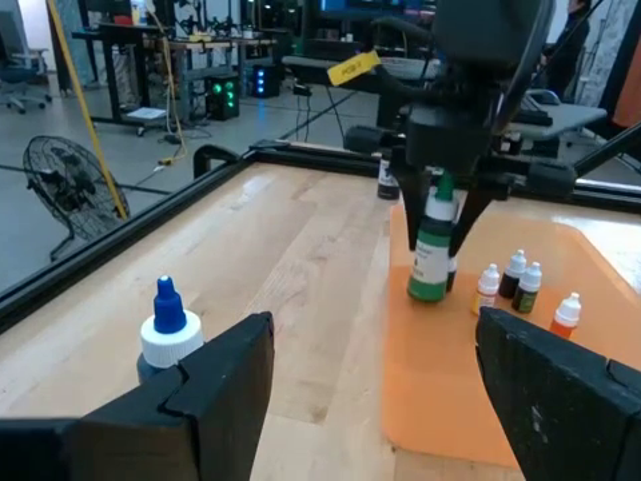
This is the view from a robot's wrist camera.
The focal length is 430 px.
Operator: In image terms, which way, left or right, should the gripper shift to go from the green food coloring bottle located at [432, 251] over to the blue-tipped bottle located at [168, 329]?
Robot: left
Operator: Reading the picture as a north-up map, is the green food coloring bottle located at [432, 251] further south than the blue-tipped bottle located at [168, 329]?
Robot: no
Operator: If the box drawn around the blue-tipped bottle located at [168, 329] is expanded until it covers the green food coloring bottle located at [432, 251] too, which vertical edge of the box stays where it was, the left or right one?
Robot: left
